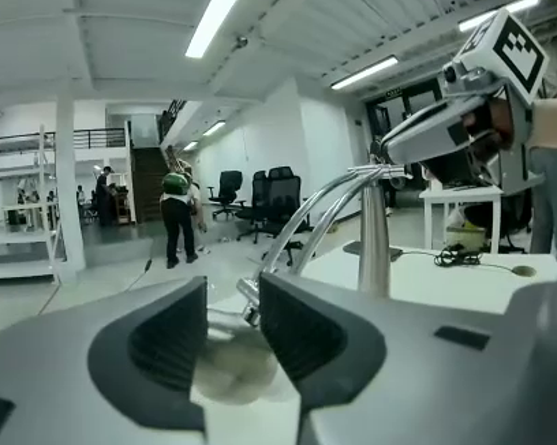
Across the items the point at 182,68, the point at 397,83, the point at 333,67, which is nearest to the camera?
the point at 182,68

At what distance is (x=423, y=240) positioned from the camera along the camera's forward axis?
2.87m

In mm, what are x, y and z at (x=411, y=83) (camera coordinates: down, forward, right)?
(-2985, 3876, 3289)

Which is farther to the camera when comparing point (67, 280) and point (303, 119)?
point (303, 119)

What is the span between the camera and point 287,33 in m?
2.06

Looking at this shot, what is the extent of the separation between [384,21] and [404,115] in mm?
2975

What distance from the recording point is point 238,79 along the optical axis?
10.147 ft

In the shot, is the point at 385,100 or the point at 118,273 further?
the point at 385,100

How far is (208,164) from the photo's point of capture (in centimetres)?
578.9

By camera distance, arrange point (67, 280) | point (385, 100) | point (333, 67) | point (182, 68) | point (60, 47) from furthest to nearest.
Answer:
point (385, 100)
point (333, 67)
point (182, 68)
point (67, 280)
point (60, 47)

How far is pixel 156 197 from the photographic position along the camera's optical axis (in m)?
4.62

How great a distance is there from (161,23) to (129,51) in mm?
677

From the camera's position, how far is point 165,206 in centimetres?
251.5

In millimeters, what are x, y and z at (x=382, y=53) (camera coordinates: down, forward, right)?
(-2656, 2652, 1911)

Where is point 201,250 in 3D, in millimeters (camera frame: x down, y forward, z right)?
(500, 3319, -1256)

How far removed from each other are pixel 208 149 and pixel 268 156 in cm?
236.8

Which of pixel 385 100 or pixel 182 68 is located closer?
pixel 182 68

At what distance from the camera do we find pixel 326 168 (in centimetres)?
396.7

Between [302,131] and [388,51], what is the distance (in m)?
2.06

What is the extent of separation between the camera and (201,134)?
443.2 centimetres

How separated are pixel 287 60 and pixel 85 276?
454.6 centimetres

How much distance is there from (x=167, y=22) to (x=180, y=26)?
0.589 feet

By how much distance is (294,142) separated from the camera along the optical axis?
3.71 m
